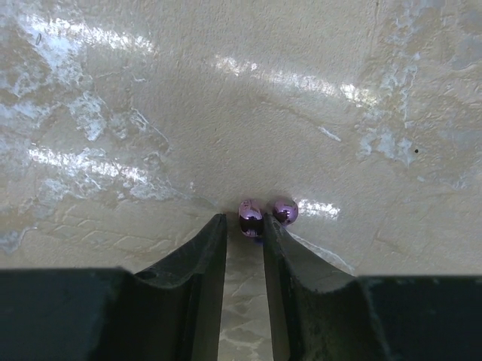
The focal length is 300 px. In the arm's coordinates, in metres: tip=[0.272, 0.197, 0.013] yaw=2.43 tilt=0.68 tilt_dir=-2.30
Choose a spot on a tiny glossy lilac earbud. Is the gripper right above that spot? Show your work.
Tiny glossy lilac earbud: at (250, 210)
Where the gripper would land: (244, 220)
Offset right in the image ≈ 0.003 m
Offset up in the image ≈ 0.006 m
Image right, in the arm's axes = (cos(yaw), sin(yaw)) = (cos(2.43), sin(2.43)) = (-0.757, 0.653)
Image up, in the arm's axes = (-sin(yaw), cos(yaw)) = (-0.653, -0.757)
Move = offset right × image right + offset up × image up = 0.003 × (-0.757, 0.653) + 0.006 × (-0.653, -0.757) = (-0.006, -0.003) m
Goal = tip + move = (0.272, 0.197) + (-0.006, -0.003) = (0.266, 0.194) m
Length of the move = √((-0.006)² + (-0.003)²) = 0.007 m
Lined up (within 0.02 m)? 0.007 < 0.02, so yes
